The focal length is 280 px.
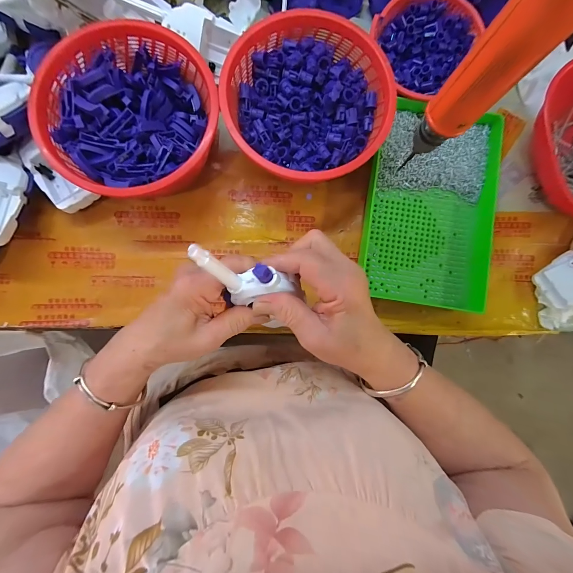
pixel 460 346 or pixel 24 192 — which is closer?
pixel 24 192

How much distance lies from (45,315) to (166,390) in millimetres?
173

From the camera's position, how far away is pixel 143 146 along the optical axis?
30.3cm

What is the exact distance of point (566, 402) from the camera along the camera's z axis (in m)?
1.061

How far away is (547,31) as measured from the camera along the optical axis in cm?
12.7

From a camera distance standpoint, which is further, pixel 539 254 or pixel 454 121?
pixel 539 254

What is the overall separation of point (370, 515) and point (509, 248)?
361 millimetres

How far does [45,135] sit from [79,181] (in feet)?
0.232

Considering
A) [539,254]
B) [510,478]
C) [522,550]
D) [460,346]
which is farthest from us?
[460,346]

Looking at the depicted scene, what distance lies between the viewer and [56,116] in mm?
297

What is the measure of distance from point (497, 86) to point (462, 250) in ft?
0.729

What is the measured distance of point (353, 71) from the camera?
1.025 feet

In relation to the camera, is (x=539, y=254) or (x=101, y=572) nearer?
(x=101, y=572)

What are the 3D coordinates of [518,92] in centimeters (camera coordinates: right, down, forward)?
(31.0, -26.0, 37.0)

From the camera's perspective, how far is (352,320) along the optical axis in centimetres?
21.2

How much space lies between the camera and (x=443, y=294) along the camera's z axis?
0.344 m

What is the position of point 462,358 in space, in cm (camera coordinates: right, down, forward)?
(69.0, 28.3, 108.5)

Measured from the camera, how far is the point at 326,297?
21.1cm

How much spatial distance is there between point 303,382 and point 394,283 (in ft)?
0.540

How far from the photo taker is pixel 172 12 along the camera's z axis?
11.93 inches

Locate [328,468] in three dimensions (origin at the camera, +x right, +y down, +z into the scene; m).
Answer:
(0.029, 0.127, 0.194)

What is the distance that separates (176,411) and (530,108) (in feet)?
1.854

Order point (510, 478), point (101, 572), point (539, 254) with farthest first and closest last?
1. point (539, 254)
2. point (510, 478)
3. point (101, 572)
